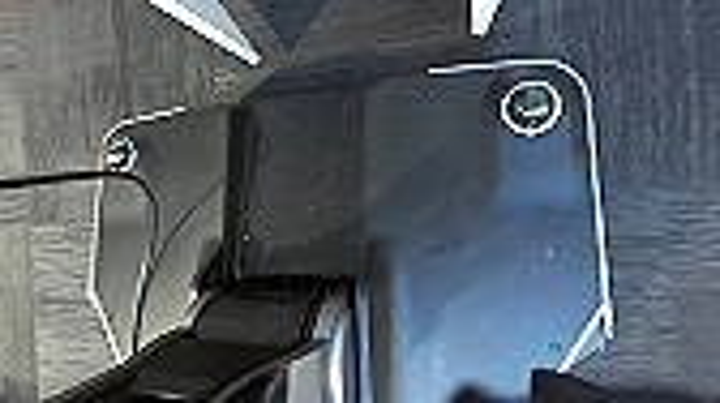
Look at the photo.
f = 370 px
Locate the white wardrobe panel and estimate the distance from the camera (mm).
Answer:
I don't see any white wardrobe panel in this image.
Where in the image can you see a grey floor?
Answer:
[53, 117]
